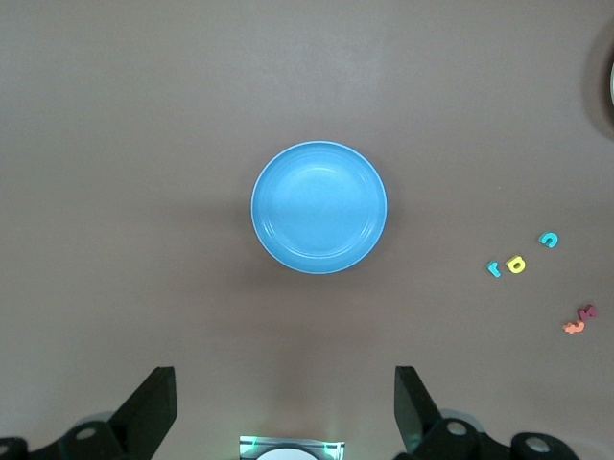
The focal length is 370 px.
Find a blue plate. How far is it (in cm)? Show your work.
Pixel: (318, 196)
Edges: (251, 207), (386, 207)
Size in pixels = 386 - 251 = 135 px
Actual size: about 19.6 cm
Distance = focal length * actual size / size in pixels = 370 * 19.6 / 135 = 53.7 cm
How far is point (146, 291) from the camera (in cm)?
60.2
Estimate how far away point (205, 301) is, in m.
0.606
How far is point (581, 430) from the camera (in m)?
0.680
